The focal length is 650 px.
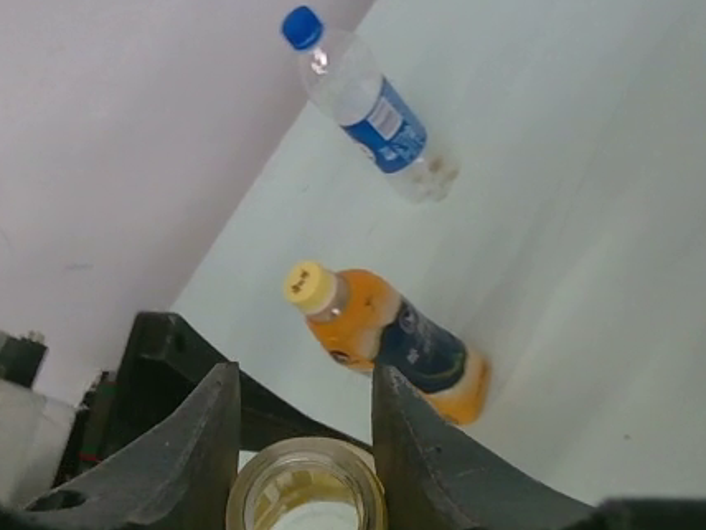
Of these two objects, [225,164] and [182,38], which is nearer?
[182,38]

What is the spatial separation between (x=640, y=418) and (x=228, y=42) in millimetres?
677

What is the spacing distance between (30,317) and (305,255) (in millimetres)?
372

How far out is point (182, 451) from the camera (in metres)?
0.09

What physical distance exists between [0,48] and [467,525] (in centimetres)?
79.1

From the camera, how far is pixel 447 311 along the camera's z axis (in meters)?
0.60

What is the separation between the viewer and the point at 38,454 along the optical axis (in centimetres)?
17.3

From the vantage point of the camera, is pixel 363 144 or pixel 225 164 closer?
pixel 363 144

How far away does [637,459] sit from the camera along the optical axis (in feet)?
1.46

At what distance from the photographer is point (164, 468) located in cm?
8.5

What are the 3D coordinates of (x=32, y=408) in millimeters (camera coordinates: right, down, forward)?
(-89, 40, 171)

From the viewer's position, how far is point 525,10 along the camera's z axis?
72.7cm

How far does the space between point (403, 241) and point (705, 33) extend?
0.32 meters

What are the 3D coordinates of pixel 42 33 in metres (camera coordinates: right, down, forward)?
(-0.349, -0.258, 0.715)

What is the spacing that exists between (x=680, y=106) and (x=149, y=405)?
51.0 centimetres

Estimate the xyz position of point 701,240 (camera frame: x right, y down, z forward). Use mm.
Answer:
(258, -18, 494)

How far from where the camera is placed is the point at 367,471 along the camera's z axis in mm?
121

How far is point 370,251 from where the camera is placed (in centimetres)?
69.1

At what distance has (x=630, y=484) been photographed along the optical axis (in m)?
0.44

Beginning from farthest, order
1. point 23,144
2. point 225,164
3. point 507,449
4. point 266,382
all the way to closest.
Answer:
point 225,164
point 23,144
point 266,382
point 507,449

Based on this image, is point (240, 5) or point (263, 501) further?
point (240, 5)

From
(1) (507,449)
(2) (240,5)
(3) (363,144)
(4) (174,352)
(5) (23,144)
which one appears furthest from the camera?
(2) (240,5)

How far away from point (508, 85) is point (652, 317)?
308 mm
